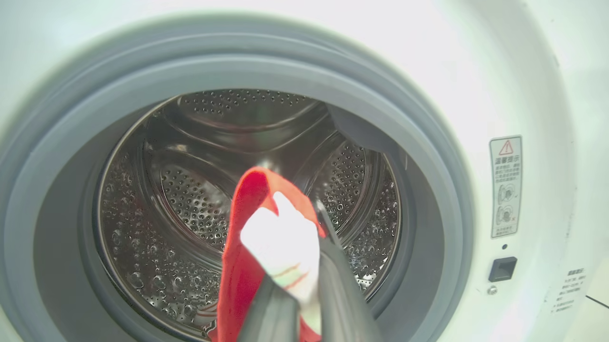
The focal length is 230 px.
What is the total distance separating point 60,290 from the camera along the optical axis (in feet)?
0.511

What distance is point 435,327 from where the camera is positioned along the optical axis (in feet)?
0.592
